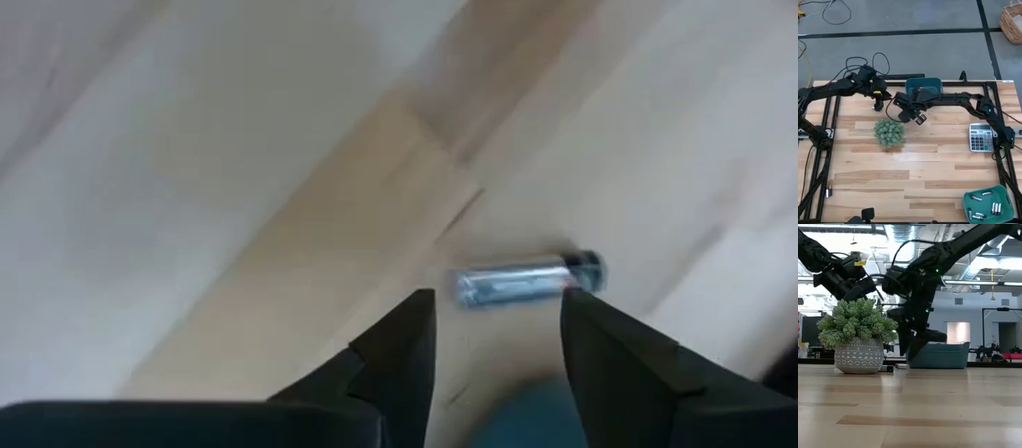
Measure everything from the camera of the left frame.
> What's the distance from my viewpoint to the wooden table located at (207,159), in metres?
0.101
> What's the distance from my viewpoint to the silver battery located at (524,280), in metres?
0.141
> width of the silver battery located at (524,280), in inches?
0.5
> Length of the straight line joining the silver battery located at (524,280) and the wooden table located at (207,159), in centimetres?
9.2
